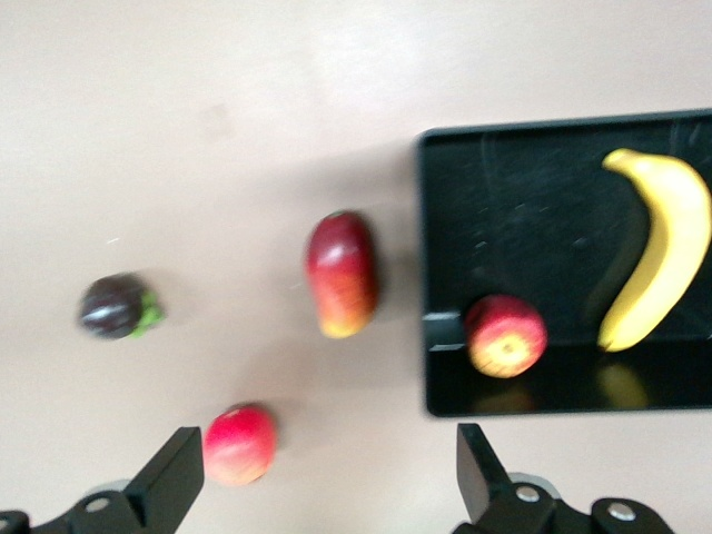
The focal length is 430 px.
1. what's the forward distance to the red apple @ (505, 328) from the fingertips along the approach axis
About 217mm
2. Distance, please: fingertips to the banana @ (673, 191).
About 344mm
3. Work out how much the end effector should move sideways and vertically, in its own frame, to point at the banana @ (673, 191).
Right 264mm, then up 110mm
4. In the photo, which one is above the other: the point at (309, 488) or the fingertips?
The fingertips
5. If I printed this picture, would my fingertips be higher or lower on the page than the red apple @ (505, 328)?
Lower
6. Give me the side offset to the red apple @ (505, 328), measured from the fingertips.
Right 139mm
